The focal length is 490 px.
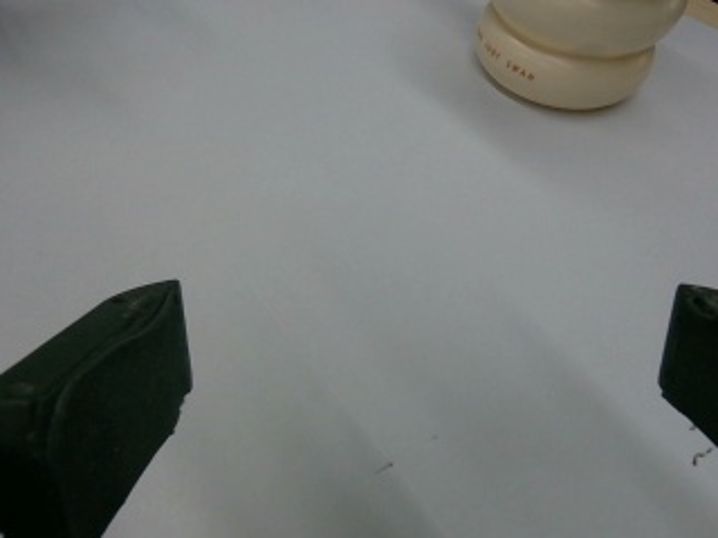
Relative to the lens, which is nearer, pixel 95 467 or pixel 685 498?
pixel 95 467

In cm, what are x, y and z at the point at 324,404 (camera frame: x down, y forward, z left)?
(4.7, 17.0, 1.2)

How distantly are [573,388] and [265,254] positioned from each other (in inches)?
5.19

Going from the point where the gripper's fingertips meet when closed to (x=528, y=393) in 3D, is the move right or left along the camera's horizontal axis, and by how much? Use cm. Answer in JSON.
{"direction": "right", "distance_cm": 4.7}

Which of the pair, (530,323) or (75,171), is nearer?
(530,323)

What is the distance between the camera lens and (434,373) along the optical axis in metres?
0.178

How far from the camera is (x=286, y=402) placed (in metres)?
0.170

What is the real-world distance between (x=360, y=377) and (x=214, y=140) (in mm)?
146

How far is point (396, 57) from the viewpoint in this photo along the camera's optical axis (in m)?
0.299

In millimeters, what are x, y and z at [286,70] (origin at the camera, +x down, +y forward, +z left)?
(-116, 286, 42)

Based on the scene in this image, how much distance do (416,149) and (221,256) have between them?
11.2 centimetres

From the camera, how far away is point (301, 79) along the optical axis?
0.921 feet

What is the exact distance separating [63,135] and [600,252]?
0.262 metres

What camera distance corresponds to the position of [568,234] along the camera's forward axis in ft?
0.716

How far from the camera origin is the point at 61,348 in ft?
0.216

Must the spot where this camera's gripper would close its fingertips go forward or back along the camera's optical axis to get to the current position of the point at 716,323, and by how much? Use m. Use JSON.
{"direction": "back", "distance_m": 0.038}

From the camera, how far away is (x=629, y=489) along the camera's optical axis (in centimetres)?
15.5

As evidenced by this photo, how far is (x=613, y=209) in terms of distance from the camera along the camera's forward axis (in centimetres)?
22.8

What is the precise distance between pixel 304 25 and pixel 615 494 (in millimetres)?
306

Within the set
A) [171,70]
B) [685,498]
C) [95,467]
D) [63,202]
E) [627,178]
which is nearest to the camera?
[95,467]

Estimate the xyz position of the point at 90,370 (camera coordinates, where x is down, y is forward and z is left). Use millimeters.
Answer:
(13, 62, 33)

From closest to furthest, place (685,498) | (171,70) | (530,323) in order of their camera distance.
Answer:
(685,498), (530,323), (171,70)

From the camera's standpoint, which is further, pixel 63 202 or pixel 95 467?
pixel 63 202

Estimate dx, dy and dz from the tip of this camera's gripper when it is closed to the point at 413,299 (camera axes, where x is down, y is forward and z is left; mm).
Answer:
(6, 84, -8)

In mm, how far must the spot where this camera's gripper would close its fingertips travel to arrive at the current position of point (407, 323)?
79

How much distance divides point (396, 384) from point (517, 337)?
0.170 ft

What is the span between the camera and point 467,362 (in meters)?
0.181
